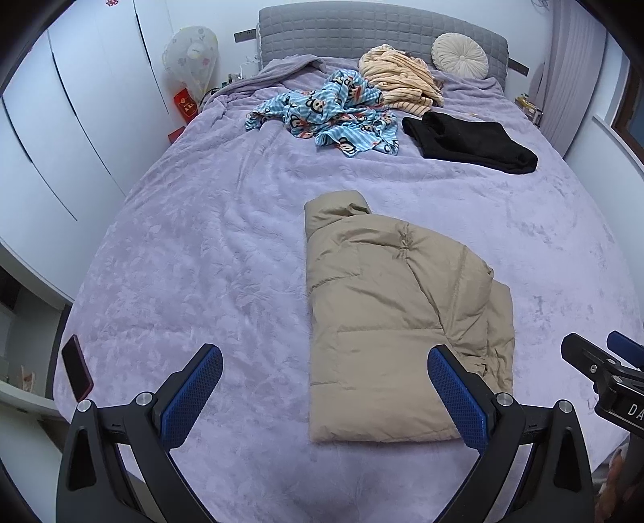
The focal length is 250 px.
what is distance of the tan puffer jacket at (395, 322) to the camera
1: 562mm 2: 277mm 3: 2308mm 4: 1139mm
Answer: 2
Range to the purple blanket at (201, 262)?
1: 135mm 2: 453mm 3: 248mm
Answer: 2
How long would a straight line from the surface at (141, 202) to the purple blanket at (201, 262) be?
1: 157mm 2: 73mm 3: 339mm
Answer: 3
